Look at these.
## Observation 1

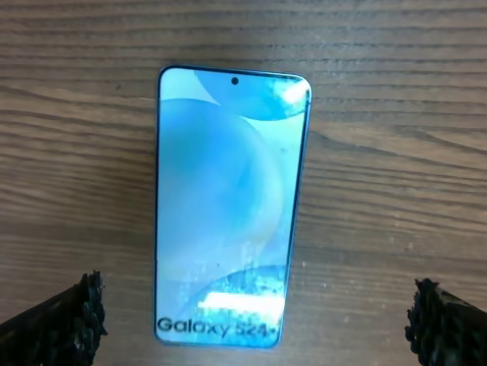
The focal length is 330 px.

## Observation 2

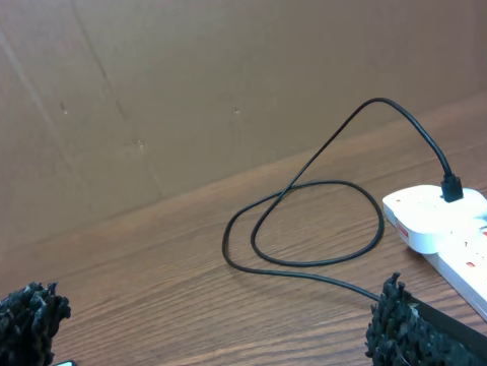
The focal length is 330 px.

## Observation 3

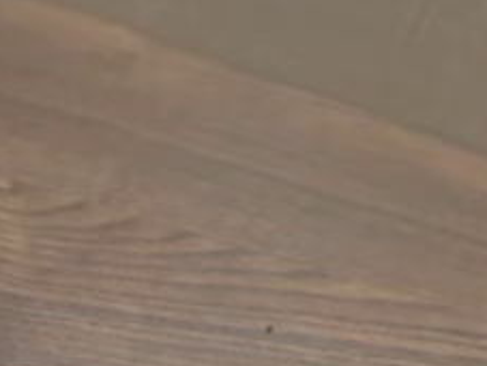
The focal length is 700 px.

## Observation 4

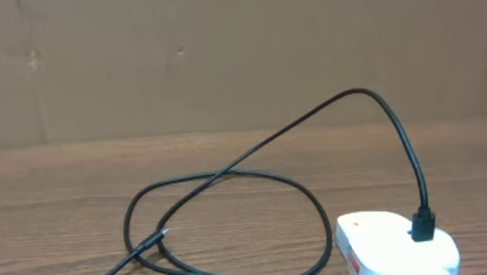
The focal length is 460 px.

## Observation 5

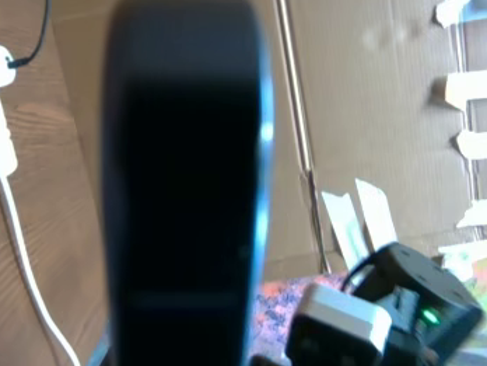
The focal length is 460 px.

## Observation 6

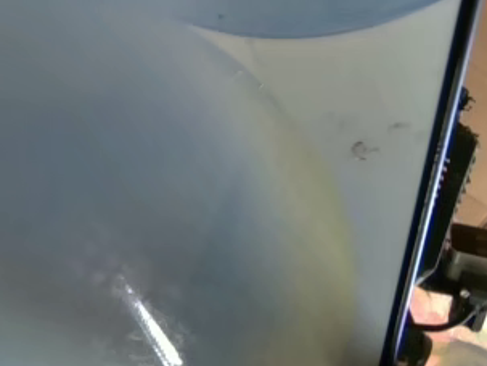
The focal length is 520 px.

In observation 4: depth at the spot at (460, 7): 0.618m
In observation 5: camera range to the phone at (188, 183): 0.048m
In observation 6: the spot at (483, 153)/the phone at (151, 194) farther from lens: The spot at (483, 153)
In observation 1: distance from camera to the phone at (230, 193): 0.174m
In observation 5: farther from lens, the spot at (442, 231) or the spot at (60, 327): The spot at (442, 231)
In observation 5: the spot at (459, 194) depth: 0.972m
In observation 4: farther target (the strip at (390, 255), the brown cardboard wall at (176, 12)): The brown cardboard wall
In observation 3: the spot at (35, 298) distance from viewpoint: 0.330m
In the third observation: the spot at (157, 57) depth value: 0.582m
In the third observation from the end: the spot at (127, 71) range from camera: 0.590m
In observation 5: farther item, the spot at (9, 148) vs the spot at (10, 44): The spot at (10, 44)
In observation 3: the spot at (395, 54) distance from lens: 0.612m
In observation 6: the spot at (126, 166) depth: 0.072m
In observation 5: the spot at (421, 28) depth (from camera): 0.899m
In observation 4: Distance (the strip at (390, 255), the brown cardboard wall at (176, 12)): 0.396m
